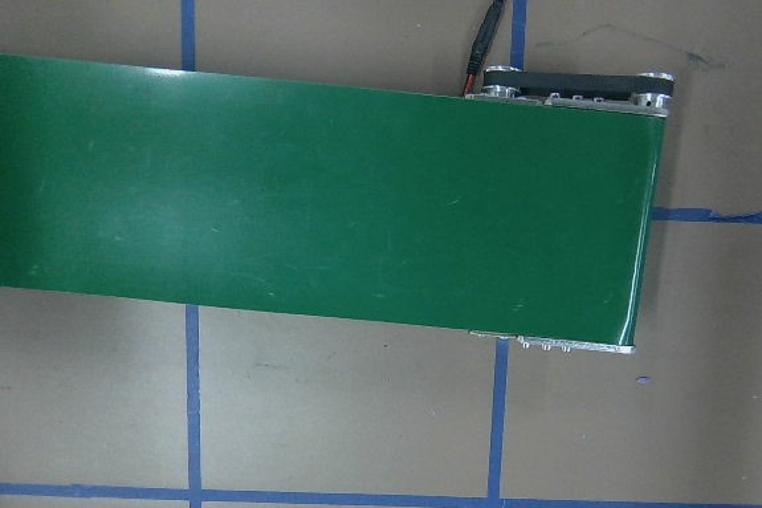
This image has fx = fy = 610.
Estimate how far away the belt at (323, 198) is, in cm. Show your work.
Real size ≈ 14.8 cm
Endpoints: (314, 314), (333, 87)
Size in the image = √((333 - 314)² + (314 - 87)²) = 228 px
Distance from the camera = focal length · real size / size in the image = 610 · 14.8 / 228 = 39.6 cm
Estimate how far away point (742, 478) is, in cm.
50.1
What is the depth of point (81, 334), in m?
0.480
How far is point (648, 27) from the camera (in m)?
0.448
